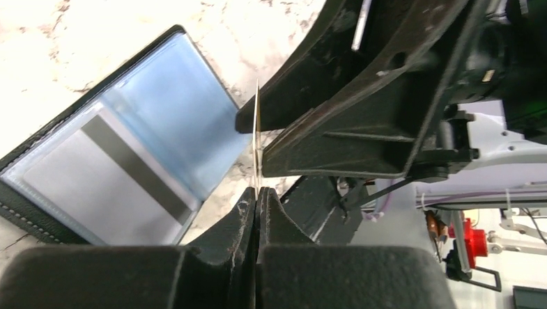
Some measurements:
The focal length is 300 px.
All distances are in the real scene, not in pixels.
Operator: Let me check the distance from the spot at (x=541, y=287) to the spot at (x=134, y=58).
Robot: 324.0 cm
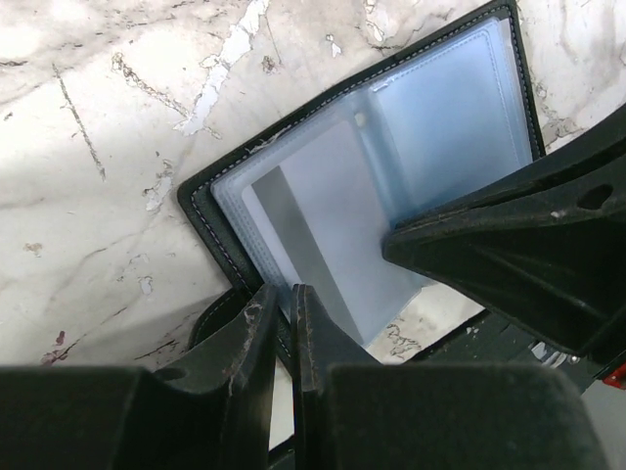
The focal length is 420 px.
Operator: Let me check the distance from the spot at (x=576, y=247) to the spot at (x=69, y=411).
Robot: 14.7 cm
